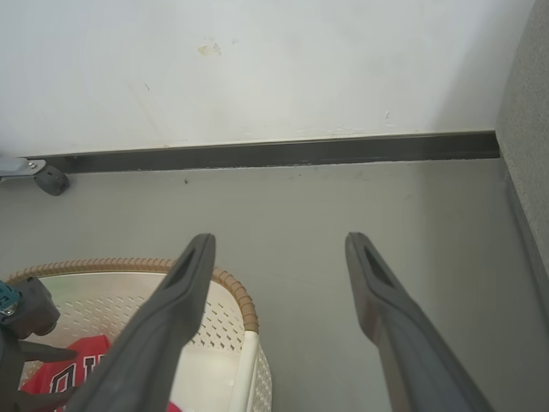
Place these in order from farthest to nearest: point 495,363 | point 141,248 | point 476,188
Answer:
point 141,248 → point 476,188 → point 495,363

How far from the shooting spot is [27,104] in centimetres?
65.3

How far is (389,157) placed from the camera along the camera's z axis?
1.734 ft

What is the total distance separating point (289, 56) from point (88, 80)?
348mm

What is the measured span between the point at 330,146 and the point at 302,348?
0.321 m

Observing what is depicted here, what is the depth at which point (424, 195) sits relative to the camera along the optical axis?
0.475 metres

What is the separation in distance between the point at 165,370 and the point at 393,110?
0.485 metres

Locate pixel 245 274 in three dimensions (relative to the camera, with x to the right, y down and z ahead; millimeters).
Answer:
(-40, 96, 460)

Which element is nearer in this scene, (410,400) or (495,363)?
(410,400)

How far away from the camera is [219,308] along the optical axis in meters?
0.330

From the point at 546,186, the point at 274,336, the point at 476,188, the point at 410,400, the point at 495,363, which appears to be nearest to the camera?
the point at 410,400

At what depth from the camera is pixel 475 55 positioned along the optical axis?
40.2 cm

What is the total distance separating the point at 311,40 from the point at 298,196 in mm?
221

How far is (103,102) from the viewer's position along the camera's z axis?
606mm

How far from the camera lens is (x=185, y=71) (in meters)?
0.523

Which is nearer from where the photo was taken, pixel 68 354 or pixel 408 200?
pixel 68 354

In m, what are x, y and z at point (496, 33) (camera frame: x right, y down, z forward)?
(0.257, -0.200, 0.379)

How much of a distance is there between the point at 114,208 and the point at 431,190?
22.08 inches

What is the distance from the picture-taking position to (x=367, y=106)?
0.487 m

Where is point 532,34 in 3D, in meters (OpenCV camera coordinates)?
(0.241, -0.161, 0.302)

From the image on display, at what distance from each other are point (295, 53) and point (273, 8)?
0.193ft

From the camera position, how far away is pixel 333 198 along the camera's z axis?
0.516 m
